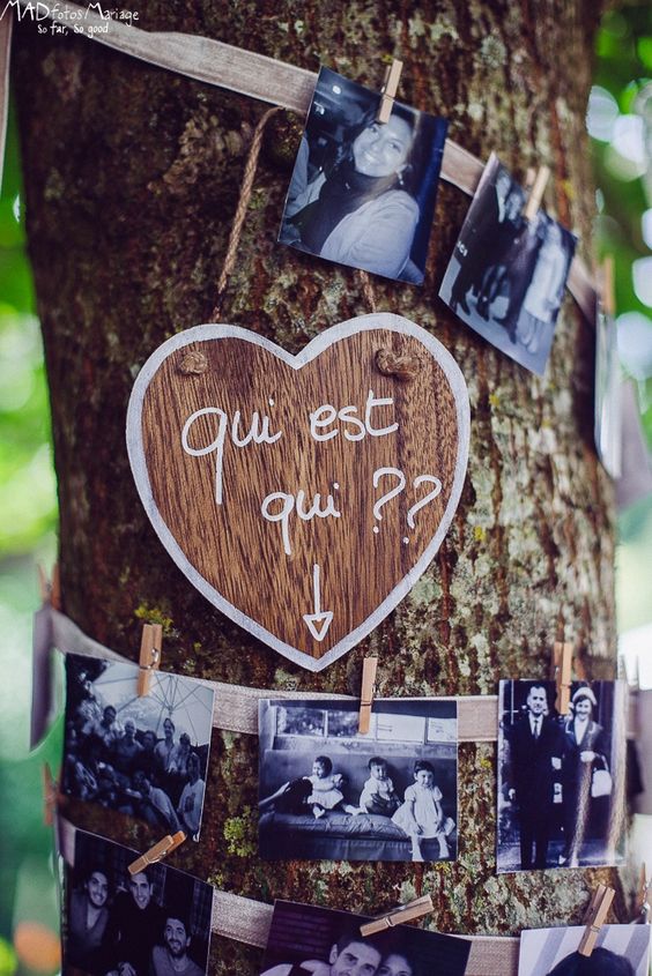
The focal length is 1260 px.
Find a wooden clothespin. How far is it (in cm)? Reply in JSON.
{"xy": [149, 655], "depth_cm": 70.0}
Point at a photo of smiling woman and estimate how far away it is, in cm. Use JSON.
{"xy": [364, 181], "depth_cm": 70.2}
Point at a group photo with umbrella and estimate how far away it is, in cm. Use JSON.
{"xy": [138, 743], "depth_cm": 70.4}
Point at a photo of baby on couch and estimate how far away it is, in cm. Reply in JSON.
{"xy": [358, 780], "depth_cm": 67.5}
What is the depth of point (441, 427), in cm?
69.8
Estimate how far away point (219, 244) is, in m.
0.71
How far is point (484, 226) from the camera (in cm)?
72.6
